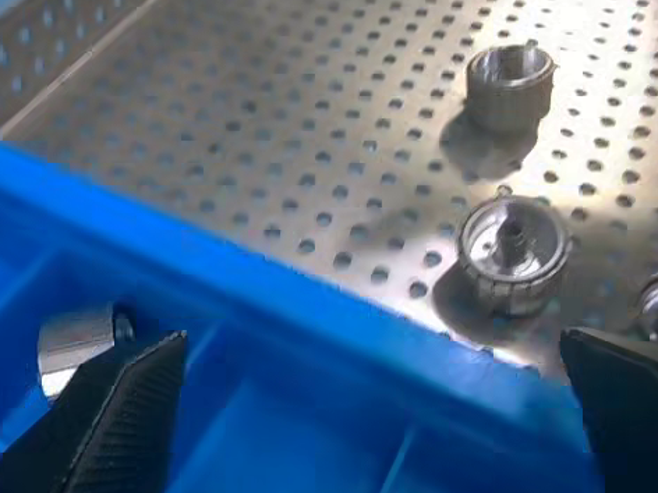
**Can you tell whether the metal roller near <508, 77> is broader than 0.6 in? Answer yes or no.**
yes

